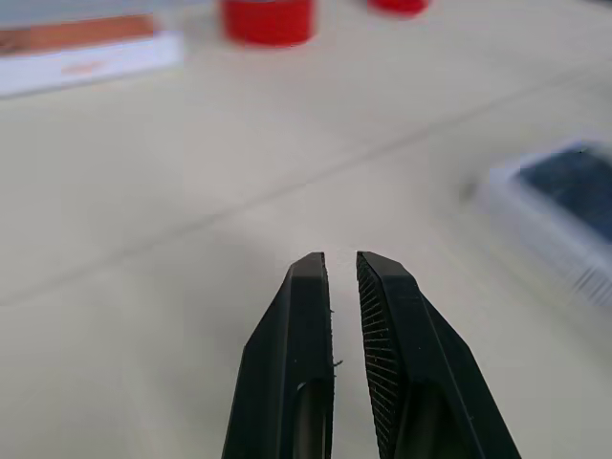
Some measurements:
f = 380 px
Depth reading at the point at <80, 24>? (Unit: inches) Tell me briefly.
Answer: Close to 15 inches.
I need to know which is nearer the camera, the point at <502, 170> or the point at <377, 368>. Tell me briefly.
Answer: Closer: the point at <377, 368>
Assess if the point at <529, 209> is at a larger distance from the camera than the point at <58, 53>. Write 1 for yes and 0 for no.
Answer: 0
